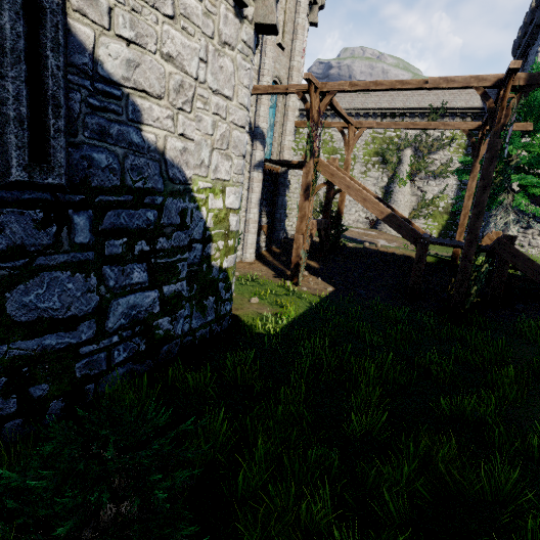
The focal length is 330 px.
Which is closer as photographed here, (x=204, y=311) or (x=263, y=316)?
(x=204, y=311)

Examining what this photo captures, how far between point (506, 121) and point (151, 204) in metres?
10.8

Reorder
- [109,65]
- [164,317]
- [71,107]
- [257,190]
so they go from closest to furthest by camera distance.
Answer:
1. [71,107]
2. [109,65]
3. [164,317]
4. [257,190]

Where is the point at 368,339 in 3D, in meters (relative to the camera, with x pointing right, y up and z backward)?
(2.67, -1.85, -8.82)

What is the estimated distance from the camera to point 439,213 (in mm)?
35584

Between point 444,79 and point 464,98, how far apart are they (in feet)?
93.9

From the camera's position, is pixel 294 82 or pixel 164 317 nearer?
pixel 164 317

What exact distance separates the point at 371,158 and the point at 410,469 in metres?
38.4

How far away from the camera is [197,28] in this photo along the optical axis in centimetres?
572

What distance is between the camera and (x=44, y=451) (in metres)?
3.45

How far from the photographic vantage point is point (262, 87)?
1331 centimetres

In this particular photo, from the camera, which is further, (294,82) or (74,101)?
(294,82)

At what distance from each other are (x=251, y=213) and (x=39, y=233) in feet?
39.5

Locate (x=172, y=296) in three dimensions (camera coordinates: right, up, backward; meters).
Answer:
(-1.94, -0.51, -6.55)

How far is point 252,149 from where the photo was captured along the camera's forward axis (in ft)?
50.2

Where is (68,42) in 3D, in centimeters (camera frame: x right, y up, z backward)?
(-245, 277, -397)

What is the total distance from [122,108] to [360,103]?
38.5 metres

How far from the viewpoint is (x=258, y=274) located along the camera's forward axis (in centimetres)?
1467

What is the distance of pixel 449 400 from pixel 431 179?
114 feet

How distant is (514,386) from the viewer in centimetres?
599

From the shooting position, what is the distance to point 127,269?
214 inches

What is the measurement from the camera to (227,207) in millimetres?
7611

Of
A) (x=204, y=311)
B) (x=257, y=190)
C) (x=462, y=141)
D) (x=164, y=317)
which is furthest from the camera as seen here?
(x=462, y=141)
